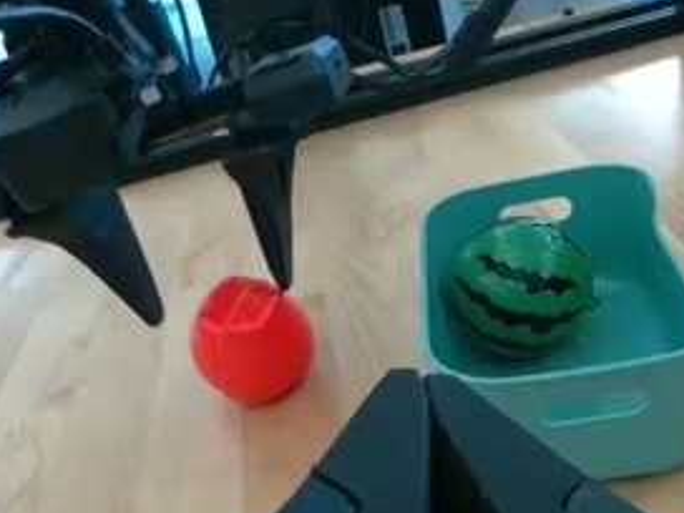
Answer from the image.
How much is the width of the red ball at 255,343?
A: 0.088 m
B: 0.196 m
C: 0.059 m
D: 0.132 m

C

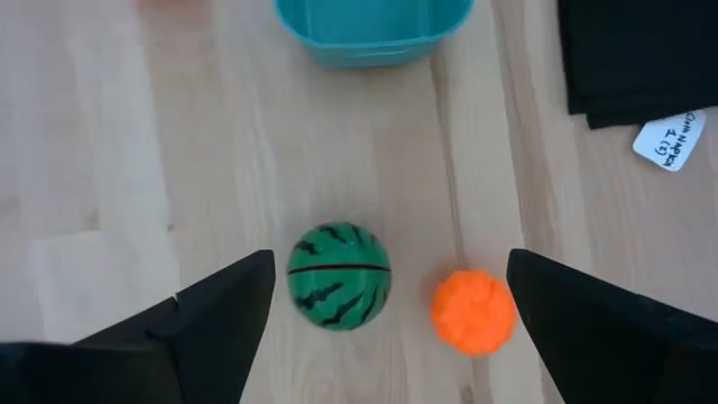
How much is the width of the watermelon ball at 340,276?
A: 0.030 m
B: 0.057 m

B

